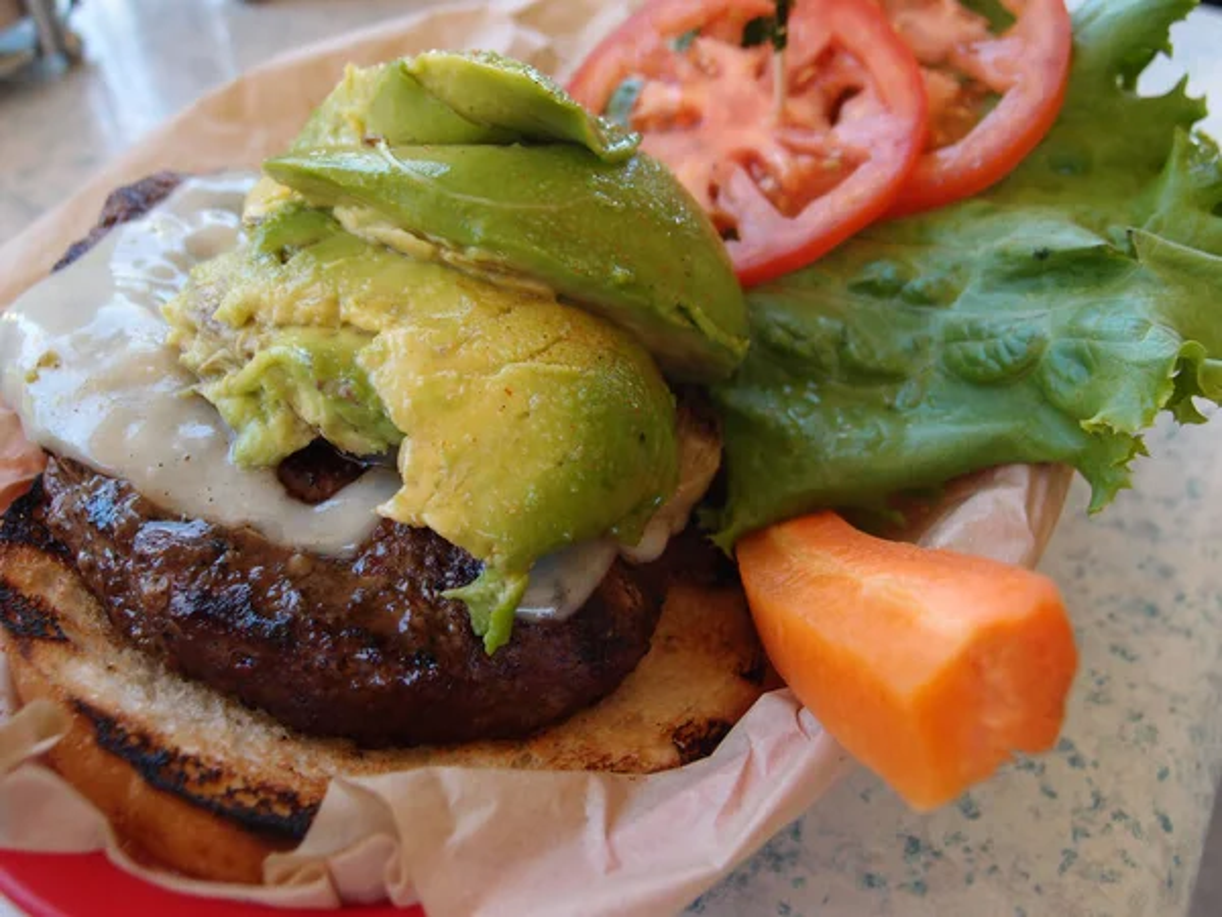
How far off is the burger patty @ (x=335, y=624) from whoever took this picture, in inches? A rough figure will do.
10
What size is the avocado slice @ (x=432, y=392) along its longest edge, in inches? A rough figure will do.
3
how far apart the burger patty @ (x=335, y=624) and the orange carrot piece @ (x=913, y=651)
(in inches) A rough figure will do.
3
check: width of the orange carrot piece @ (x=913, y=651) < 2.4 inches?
Yep
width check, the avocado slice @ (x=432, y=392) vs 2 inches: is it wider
Nope
